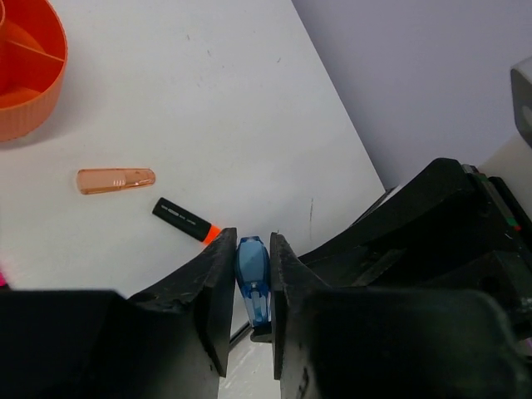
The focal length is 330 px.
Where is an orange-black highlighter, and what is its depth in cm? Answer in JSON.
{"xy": [172, 214], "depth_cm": 40.0}
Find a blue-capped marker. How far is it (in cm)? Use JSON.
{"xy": [252, 266], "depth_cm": 12.6}
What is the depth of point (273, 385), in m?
0.08
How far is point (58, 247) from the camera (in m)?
0.33
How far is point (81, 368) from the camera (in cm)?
3.0
